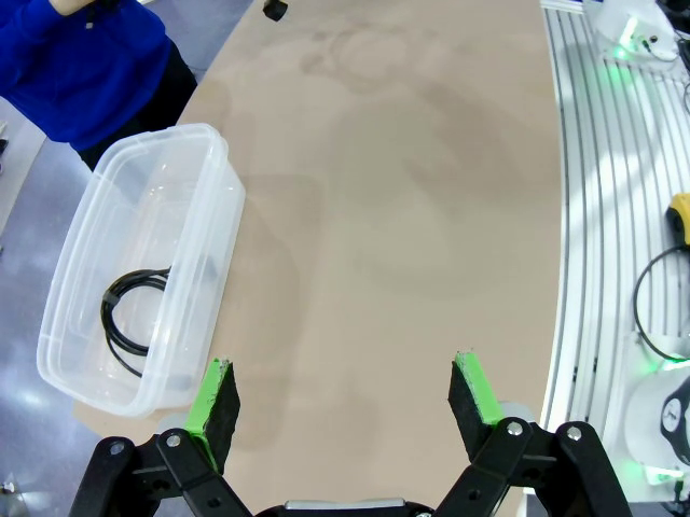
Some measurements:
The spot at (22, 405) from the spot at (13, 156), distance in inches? 82.9 in
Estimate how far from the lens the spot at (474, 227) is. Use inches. 16.3 in
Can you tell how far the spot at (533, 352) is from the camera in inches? 13.8 in
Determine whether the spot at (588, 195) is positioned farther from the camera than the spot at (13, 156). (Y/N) N
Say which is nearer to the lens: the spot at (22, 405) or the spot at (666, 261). The spot at (666, 261)
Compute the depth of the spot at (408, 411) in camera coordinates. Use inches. 14.3 in
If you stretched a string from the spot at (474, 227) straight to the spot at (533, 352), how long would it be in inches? 5.9 in
